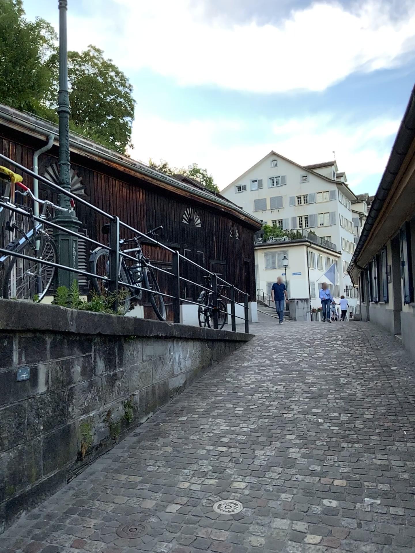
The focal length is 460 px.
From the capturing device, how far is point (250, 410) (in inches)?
189

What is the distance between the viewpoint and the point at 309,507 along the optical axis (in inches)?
111

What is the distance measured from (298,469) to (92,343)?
1.85 m

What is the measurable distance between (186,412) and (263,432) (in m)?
1.00

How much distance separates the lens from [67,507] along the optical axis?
9.50 feet

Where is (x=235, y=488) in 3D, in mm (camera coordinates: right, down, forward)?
(195, 1464, 3096)

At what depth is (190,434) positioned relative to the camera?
4.16 meters

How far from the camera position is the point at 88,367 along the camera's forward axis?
146 inches

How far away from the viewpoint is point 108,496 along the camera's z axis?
3.03 m

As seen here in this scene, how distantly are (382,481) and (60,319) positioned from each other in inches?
96.5

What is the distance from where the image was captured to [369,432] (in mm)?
4035

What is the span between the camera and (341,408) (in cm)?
473

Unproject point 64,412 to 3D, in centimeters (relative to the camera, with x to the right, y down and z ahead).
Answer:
(-103, 103, 334)

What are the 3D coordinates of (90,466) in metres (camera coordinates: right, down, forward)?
(-0.88, 1.49, 3.51)

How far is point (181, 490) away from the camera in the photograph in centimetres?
309
